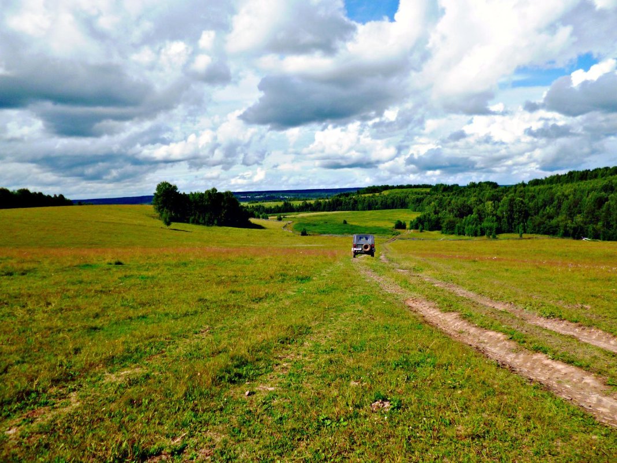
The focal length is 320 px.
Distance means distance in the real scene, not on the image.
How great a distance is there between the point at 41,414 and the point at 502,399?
33.8 ft

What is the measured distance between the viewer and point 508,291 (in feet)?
65.9

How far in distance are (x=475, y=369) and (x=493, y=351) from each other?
2277 mm

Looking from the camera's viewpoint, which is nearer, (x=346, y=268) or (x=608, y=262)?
(x=346, y=268)

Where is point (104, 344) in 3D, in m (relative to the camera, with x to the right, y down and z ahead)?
(-6.87, 3.79, 10.77)

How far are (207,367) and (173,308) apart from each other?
7.26m

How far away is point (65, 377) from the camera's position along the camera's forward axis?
8.51m

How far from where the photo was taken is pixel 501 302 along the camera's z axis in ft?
57.8

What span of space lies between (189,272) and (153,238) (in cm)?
4864

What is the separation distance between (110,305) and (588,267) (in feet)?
132

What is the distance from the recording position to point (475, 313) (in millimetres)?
15070

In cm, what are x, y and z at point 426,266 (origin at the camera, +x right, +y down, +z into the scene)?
(1224, 365, 3316)

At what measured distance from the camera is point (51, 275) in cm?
2255

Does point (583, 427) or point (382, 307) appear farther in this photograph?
point (382, 307)

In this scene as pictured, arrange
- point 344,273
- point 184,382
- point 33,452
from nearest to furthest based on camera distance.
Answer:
point 33,452 → point 184,382 → point 344,273

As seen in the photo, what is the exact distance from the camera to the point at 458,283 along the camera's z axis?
76.8 feet

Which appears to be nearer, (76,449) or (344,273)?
(76,449)

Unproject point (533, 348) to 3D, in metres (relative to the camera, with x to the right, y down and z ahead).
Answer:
(7.44, 3.86, 10.59)

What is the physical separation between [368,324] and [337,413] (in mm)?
6564

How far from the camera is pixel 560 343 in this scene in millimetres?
11078

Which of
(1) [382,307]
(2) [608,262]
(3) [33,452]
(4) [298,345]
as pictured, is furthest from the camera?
(2) [608,262]

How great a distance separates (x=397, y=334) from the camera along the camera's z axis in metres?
12.0

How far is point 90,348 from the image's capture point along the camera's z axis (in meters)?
10.3
